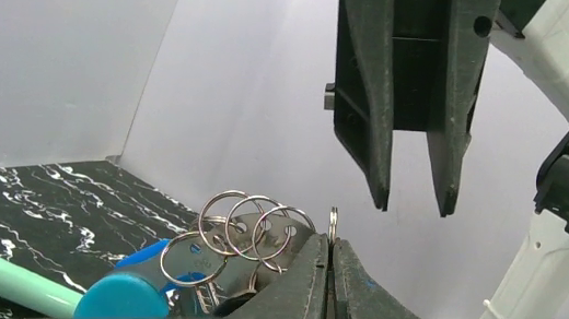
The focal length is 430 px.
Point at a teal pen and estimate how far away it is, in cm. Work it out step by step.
Position in the image: (16, 284)
Endpoints: (23, 306), (38, 275)
Size in pixels = √((38 − 23)² + (306 − 275)²) = 34 px
Real size ≈ 3.4 cm
Distance = focal length × real size ÷ size in pixels = 430 × 3.4 ÷ 34 = 43.0 cm
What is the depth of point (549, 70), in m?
0.341
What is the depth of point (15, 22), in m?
0.607
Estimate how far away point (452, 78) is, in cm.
17.7
